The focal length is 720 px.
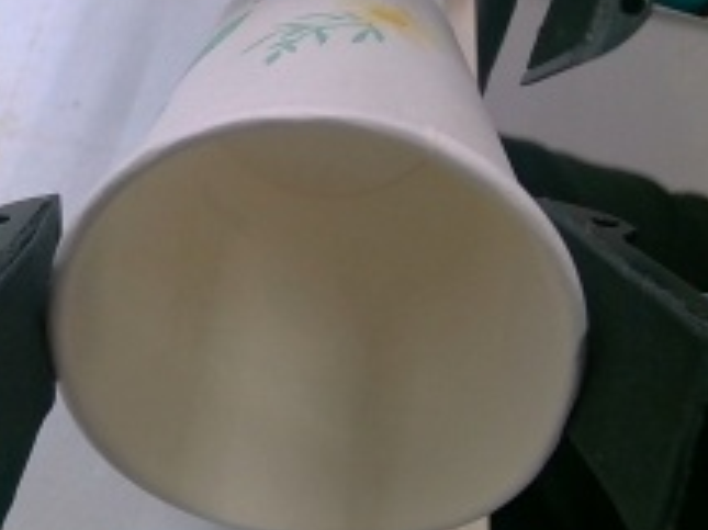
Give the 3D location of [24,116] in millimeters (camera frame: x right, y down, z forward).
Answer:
(-106, -48, 215)

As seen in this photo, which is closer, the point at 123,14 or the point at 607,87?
the point at 123,14

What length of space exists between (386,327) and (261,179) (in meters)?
0.047

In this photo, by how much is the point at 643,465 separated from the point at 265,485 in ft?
0.148

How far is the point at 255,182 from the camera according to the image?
0.143 meters

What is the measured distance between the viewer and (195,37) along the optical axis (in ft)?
0.799

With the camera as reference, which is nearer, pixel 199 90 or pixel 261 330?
pixel 199 90

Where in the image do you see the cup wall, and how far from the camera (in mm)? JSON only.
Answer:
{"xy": [321, 337], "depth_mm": 117}

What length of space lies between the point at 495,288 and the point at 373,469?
0.029 m

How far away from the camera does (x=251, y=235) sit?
0.133 meters

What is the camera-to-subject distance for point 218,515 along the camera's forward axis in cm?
9.2

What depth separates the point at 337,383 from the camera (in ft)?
0.359

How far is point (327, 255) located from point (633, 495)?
6.6cm

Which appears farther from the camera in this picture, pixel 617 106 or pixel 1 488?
pixel 617 106

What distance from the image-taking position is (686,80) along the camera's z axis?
109.9 cm

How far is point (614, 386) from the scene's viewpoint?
89 millimetres

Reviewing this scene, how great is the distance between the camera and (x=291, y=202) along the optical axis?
0.145 meters

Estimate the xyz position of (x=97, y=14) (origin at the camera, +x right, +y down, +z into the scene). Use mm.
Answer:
(-91, -89, 240)
